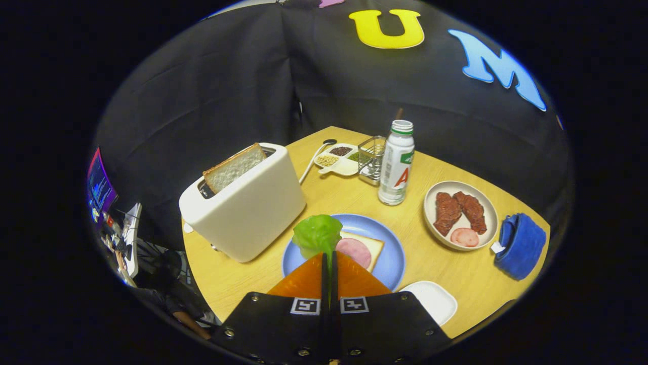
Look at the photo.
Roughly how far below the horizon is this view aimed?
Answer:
39°
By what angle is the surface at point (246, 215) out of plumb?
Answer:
2°
